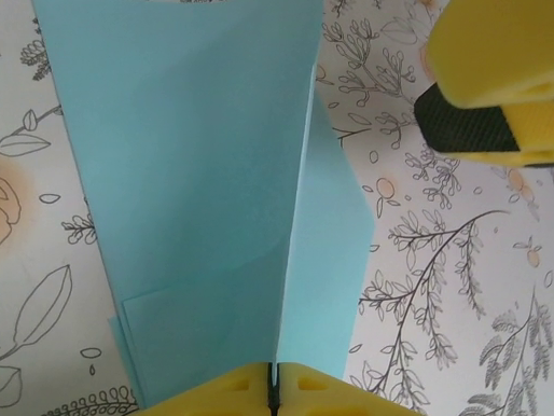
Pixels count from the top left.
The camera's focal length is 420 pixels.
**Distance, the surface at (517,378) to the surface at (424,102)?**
4.8 inches

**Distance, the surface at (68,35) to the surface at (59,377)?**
3.8 inches

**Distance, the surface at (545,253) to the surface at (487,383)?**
3.4 inches

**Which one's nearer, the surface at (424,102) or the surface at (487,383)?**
The surface at (424,102)

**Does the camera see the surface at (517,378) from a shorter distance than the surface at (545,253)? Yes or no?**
Yes

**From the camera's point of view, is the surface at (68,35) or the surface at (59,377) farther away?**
The surface at (68,35)

